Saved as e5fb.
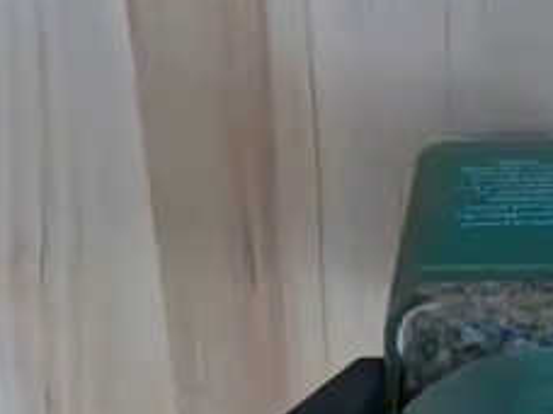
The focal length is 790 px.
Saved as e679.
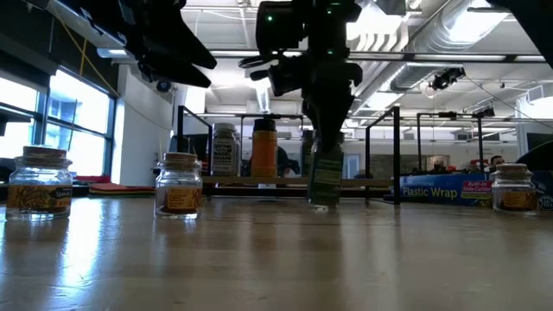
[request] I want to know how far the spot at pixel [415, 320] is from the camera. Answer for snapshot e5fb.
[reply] 9.5 centimetres
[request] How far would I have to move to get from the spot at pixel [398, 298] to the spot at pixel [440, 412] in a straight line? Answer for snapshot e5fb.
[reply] 2.2 centimetres
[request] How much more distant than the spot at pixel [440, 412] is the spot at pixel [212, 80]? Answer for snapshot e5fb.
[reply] 10.2 centimetres
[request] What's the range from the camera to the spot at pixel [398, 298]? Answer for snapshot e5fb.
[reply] 9.9 centimetres
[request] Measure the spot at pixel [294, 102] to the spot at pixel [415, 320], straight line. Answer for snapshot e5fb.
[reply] 9.2 centimetres
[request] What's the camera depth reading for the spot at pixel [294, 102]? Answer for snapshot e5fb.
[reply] 17.9 centimetres
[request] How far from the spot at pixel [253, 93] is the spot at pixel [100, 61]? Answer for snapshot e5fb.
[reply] 3.3 centimetres
